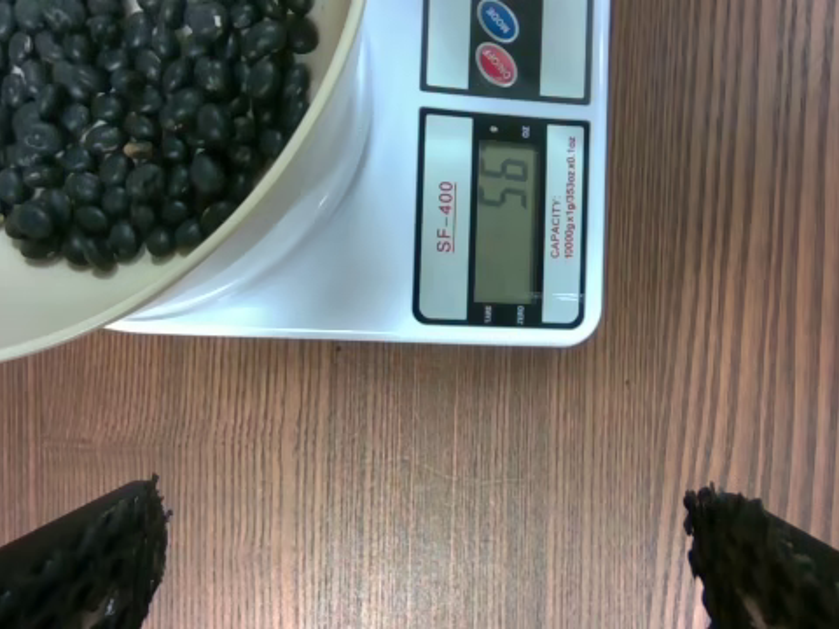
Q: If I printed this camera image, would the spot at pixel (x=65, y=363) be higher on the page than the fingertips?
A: yes
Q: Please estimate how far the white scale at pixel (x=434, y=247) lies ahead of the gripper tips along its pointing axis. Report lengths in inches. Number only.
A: 3.9
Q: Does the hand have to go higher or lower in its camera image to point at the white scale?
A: up
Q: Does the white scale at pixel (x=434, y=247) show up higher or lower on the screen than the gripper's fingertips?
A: higher
